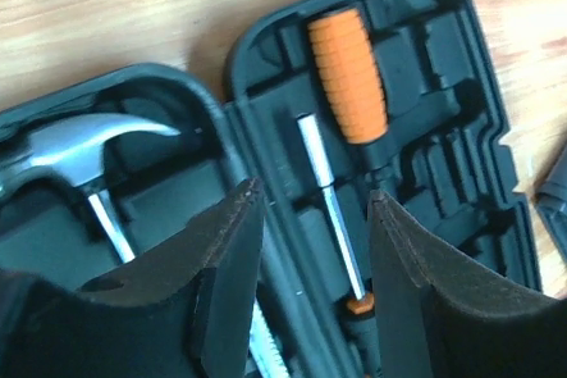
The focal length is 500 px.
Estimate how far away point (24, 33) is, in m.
0.188
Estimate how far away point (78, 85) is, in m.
0.175
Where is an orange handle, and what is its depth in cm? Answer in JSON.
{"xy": [343, 55], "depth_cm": 22.7}
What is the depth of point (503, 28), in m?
0.327
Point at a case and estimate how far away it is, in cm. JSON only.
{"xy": [440, 160], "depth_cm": 26.9}
